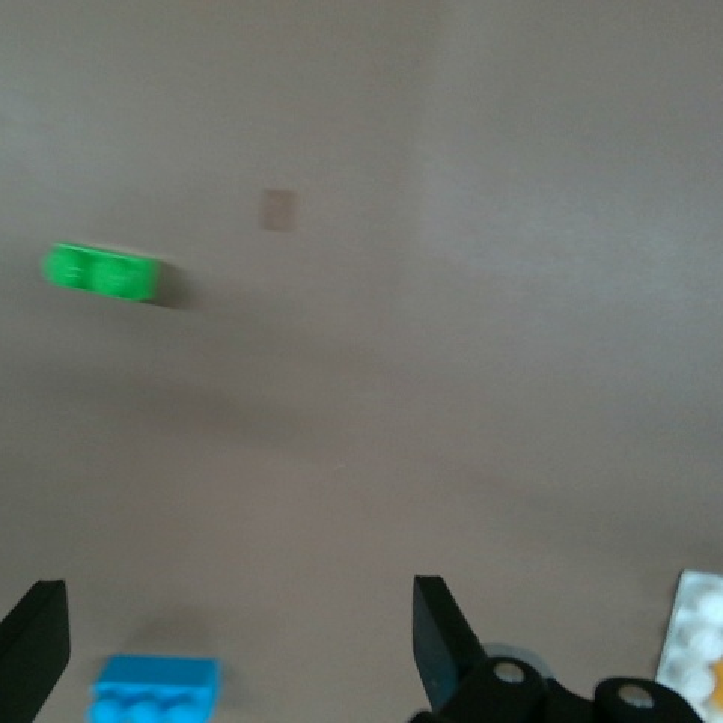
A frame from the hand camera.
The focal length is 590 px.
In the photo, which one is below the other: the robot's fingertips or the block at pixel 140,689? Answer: The block at pixel 140,689 appears below the robot's fingertips in the photo.
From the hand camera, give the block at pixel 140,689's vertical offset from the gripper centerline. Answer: It's 223 millimetres down.
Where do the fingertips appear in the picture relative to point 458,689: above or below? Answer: In the picture, the fingertips are above point 458,689.
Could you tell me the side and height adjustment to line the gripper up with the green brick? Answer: 121 millimetres to the left and 109 millimetres up, roughly.
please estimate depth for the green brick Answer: About 406 millimetres.
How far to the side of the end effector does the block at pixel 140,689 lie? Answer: Something like 103 millimetres to the left.
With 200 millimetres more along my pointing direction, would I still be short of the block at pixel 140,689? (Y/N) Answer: Y.
